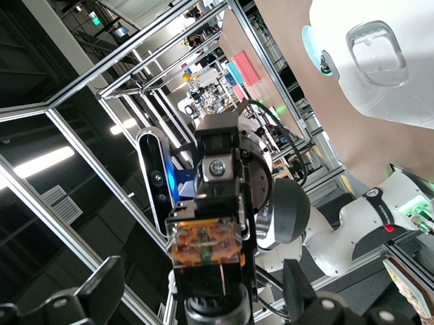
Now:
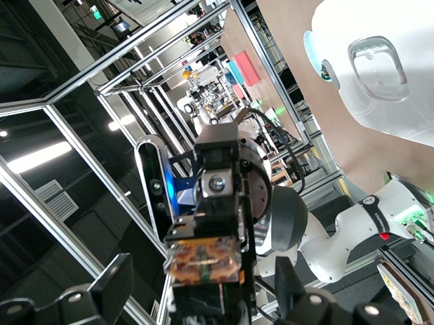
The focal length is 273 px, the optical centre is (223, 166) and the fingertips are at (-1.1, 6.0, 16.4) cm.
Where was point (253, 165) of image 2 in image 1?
[254, 155]
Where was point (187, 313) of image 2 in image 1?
[188, 295]
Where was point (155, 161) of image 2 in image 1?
[156, 152]
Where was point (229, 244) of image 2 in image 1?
[229, 226]
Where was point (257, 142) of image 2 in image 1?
[257, 134]
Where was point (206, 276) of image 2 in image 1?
[207, 258]
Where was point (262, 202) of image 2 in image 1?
[262, 192]
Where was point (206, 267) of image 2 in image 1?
[207, 248]
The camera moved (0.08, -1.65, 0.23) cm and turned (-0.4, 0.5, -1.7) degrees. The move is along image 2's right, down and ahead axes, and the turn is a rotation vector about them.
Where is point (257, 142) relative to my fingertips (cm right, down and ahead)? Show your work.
In image 1: (257, 134)
Lens distortion: small
With the camera's turn undone = (257, 134) rotated by (0.4, -0.5, 1.7) degrees = (256, 133)
Parallax in y = 133 - 142 = -9 px, too small to triangulate
Depth by eye ≈ 34.8 cm
Right of the camera = (x - centre x) * depth / focal length = (257 - 223) * 34.8 / 273 = 4.3 cm
Down from the camera = (y - centre y) * depth / focal length = (142 - 166) * 34.8 / 273 = -3.1 cm
Offset = (right, down, depth) - fingertips = (4.3, -3.1, 34.8) - (-1.1, 6.0, 16.4) = (5.4, -9.1, 18.4) cm
Would closing now pinch that exact spot? no
